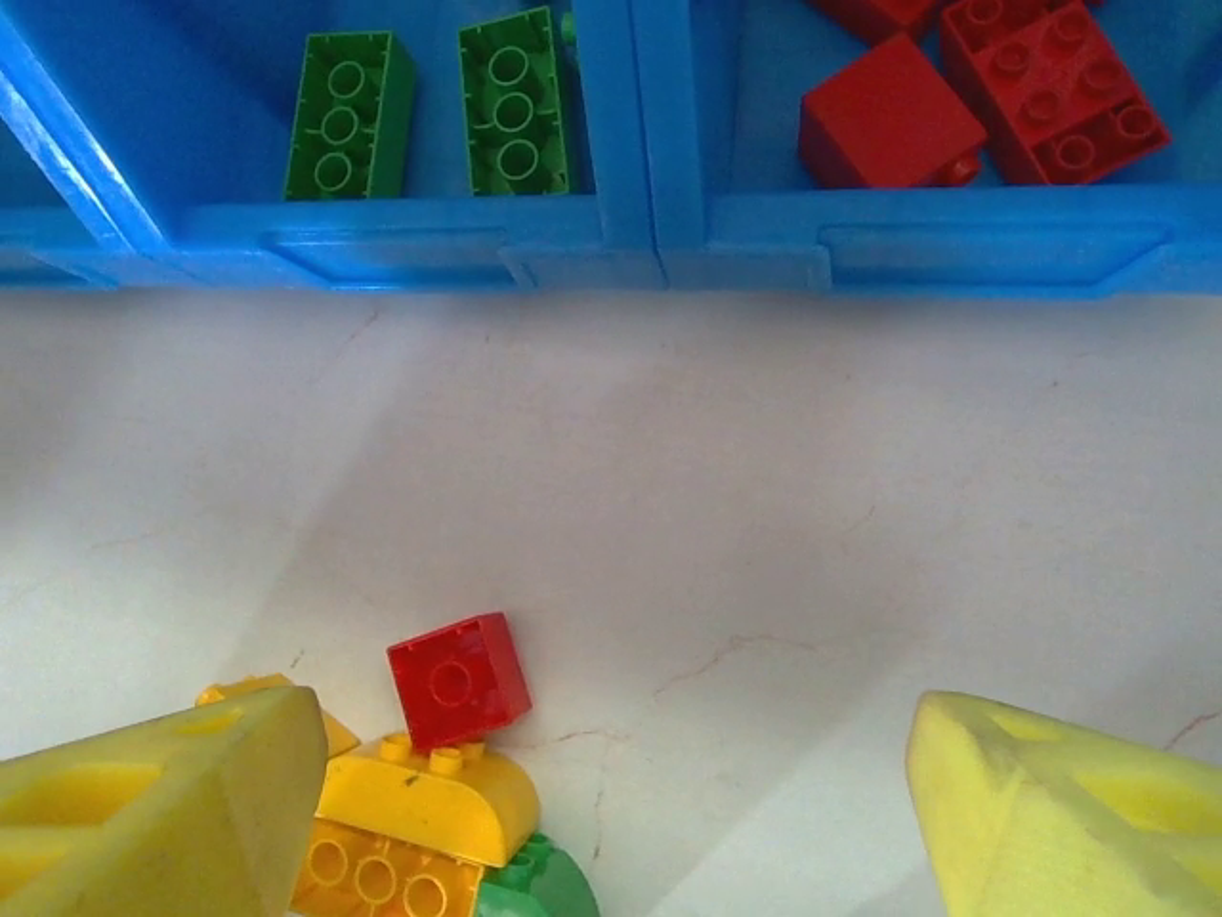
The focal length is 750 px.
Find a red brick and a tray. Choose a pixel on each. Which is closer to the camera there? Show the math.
Red brick: pixel (459, 679), depth ≈ 21.7 cm
Tray: pixel (573, 258), depth ≈ 19.5 cm
Comparison: 19.5 < 21.7
Closer: tray
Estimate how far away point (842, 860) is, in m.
0.209
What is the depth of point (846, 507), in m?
0.221
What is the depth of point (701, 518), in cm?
22.9
